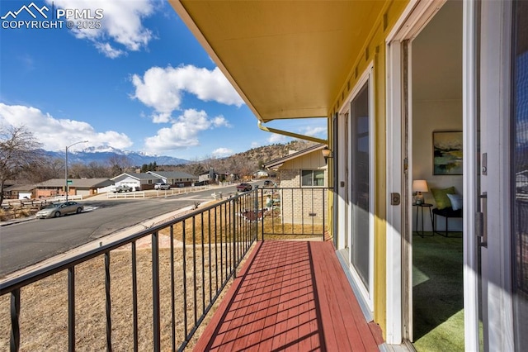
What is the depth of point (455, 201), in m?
3.275
